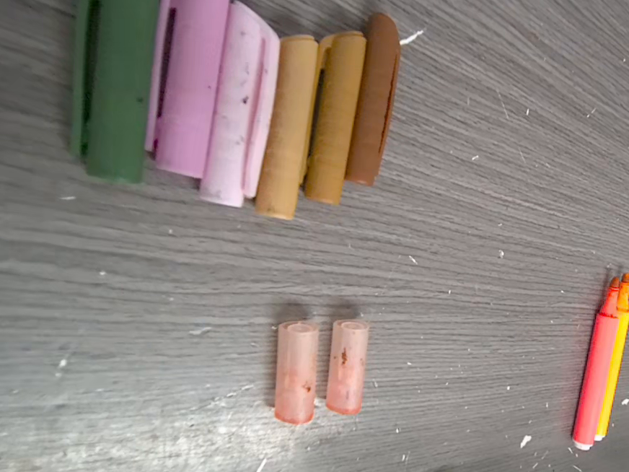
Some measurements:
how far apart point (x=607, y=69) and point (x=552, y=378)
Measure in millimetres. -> approximately 187 mm
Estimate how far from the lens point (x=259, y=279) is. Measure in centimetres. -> approximately 19.1 cm
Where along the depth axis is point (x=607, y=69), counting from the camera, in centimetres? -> approximately 26.7 cm
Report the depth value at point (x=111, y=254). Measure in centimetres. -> approximately 17.0 cm
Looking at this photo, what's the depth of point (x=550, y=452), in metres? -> approximately 0.305 m
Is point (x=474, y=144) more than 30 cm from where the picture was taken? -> no
